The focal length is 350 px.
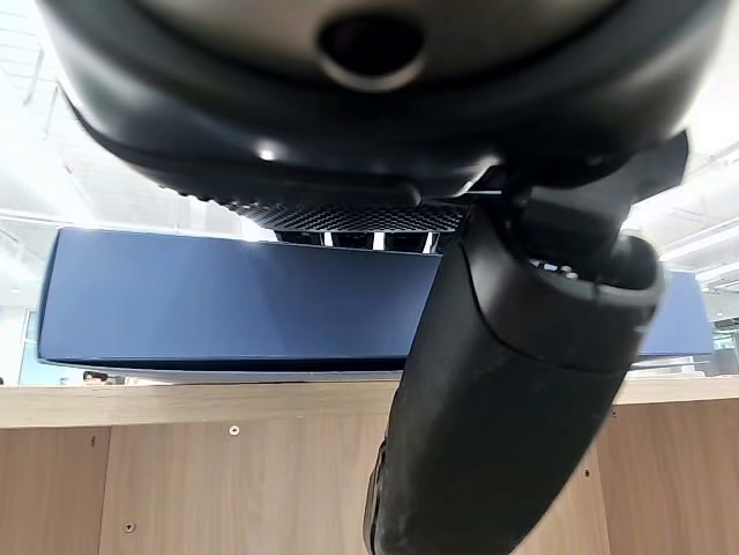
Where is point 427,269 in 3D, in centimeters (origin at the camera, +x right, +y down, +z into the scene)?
(1.4, -0.7, 10.8)

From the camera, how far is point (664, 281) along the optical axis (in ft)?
0.205

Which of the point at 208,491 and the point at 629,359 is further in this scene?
the point at 208,491

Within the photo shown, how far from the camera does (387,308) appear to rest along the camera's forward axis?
10.5 cm

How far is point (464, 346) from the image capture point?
2.81 inches

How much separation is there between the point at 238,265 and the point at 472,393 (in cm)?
7.0

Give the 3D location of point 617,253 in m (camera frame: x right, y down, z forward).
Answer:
(0.041, -0.007, 0.061)

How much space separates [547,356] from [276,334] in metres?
0.068

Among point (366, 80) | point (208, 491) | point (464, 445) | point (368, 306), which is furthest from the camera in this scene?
point (208, 491)

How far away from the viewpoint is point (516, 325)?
0.064 meters

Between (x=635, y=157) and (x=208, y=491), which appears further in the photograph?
(x=208, y=491)

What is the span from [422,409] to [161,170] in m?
0.070

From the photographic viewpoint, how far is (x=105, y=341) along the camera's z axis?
8.2 centimetres

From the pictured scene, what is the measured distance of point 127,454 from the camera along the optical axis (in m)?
0.320

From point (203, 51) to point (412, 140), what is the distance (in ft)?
0.103

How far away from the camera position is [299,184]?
62 millimetres

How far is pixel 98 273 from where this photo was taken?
8.5cm

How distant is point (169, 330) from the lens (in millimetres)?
86

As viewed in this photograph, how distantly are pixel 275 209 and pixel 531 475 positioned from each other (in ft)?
0.265

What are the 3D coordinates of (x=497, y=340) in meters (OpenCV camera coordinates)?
(0.022, 0.009, 0.067)

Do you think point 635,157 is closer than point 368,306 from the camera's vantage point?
Yes

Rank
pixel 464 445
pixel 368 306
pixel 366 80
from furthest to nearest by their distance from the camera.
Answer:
pixel 368 306, pixel 464 445, pixel 366 80

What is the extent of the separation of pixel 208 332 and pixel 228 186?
43 millimetres
